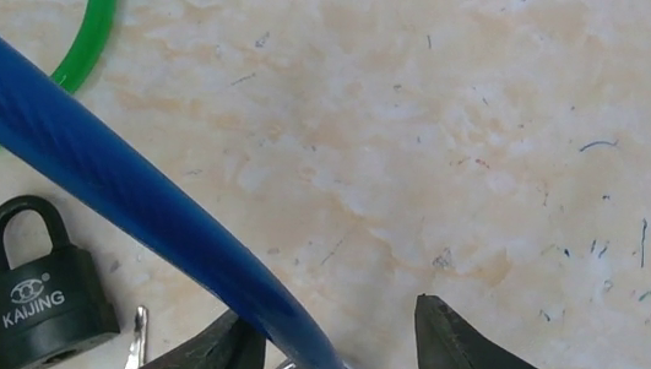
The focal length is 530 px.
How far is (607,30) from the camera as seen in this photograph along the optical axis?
28.2 cm

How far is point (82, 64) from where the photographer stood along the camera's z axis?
30.3 cm

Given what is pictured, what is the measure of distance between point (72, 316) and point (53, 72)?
0.135 meters

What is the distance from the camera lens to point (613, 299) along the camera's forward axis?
251mm

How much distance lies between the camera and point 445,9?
0.294 meters

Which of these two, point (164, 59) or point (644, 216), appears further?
point (164, 59)

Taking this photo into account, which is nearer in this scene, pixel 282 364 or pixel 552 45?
pixel 282 364

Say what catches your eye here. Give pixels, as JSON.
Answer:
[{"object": "cable", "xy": [85, 167]}]

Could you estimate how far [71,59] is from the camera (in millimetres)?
301

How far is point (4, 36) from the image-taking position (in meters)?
0.320

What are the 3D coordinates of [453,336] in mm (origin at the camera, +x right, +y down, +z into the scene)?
(26, 31, 105)

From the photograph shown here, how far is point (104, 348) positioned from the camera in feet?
0.900

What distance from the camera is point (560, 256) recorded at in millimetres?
258

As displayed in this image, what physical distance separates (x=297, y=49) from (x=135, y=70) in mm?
91

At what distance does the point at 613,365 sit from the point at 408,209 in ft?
0.418

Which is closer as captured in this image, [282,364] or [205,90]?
[282,364]

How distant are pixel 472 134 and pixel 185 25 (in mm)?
169

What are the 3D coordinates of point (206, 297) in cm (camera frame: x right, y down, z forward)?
(-6.1, 5.9, 27.5)
